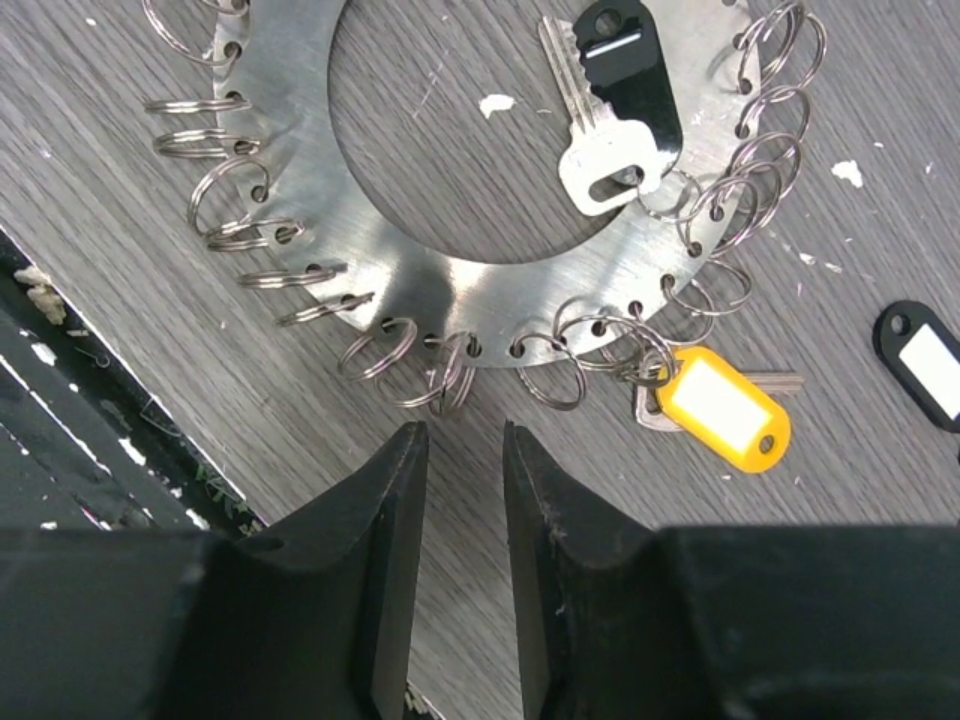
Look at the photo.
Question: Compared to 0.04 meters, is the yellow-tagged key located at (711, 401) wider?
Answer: no

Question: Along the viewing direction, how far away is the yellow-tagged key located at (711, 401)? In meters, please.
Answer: about 0.163 meters

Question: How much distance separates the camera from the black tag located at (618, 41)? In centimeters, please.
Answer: about 15.2 centimeters

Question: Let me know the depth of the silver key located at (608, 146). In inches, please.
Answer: about 6.1 inches

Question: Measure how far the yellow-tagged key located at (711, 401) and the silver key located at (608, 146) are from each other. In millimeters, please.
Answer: about 75 millimeters

